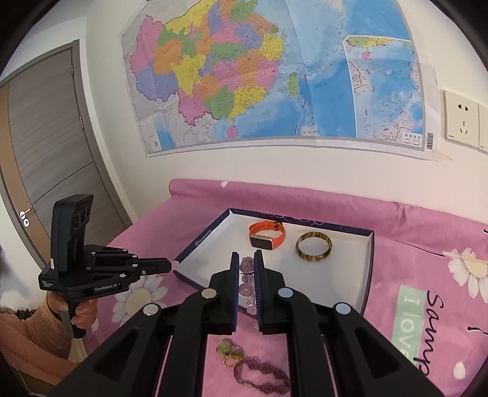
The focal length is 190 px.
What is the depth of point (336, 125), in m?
0.280
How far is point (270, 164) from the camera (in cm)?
41.4
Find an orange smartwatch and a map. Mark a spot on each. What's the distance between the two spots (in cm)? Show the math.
Orange smartwatch: pixel (258, 242), depth: about 32.0 cm
Map: pixel (217, 73), depth: about 34.2 cm
Gap across the image: about 37.9 cm
Depth gap = 34.2 - 32.0 = 2.2 cm
Straight-line distance = sqrt(gap across the image^2 + depth gap^2) = sqrt(37.9^2 + 2.2^2) = 38.0 cm
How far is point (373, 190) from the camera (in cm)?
29.8
